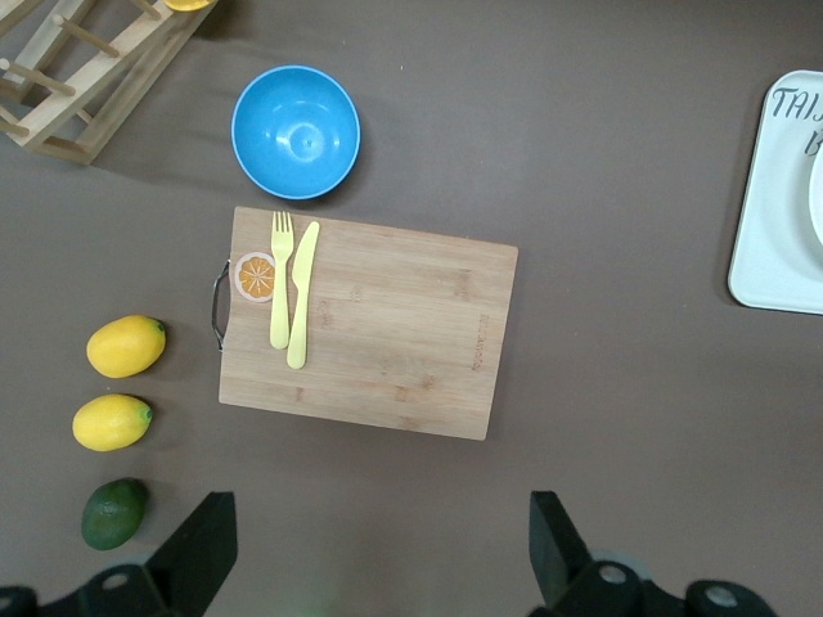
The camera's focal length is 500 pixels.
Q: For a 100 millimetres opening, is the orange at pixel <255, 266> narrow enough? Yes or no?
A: yes
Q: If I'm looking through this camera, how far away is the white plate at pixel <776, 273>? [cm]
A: The camera is 58.2 centimetres from the white plate at pixel <776, 273>.
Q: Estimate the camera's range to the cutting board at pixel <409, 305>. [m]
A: Approximately 0.579 metres.
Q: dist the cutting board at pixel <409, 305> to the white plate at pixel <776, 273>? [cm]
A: Looks like 43.4 centimetres.
